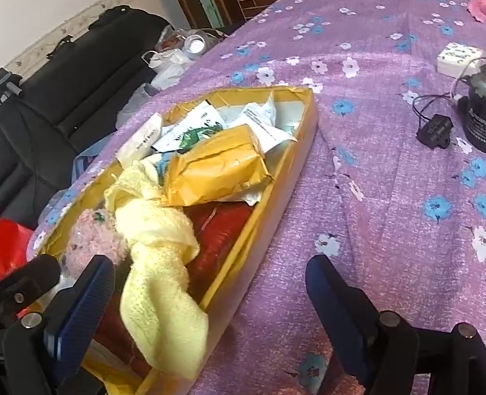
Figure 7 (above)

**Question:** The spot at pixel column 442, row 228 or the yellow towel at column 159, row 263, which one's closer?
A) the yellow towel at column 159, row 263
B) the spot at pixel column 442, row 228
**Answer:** A)

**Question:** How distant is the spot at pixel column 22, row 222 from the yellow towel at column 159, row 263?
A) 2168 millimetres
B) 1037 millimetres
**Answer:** B)

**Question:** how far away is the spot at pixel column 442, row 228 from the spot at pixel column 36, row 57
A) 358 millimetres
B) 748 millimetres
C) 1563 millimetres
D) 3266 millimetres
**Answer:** C)

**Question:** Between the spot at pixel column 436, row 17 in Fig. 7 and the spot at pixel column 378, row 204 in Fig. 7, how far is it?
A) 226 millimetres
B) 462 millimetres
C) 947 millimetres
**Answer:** B)

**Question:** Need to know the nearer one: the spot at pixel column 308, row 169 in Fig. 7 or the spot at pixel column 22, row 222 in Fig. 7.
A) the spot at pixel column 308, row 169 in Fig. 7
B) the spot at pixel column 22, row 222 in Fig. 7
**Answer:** A)

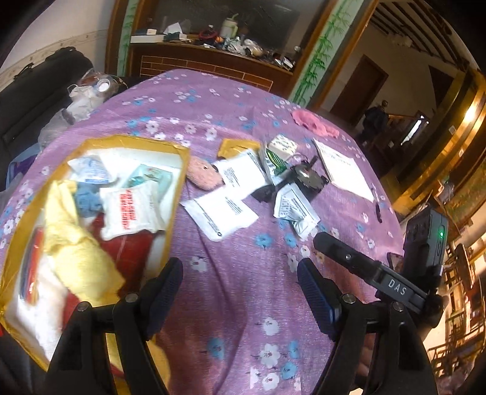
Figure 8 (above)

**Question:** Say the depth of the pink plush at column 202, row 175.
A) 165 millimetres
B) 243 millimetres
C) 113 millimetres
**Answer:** B)

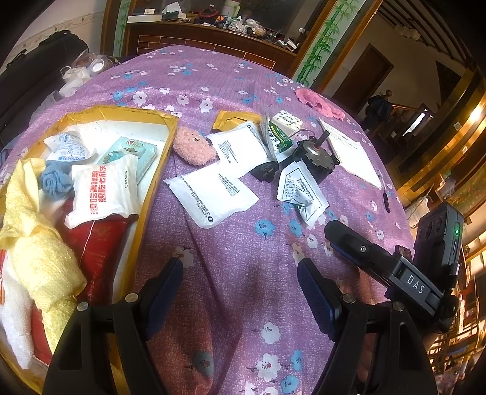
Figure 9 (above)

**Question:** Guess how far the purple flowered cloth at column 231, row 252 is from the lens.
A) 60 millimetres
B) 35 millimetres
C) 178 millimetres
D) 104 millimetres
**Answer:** C)

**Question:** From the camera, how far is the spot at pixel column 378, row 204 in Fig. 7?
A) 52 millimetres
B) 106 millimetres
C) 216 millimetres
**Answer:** C)

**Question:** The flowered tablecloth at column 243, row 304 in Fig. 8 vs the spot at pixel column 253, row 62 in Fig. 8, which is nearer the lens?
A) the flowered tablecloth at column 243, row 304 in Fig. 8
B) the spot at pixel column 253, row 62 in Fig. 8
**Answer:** A)

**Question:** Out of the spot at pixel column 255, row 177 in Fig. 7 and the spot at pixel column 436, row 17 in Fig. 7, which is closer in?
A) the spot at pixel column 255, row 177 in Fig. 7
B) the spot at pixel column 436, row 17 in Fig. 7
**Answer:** A)

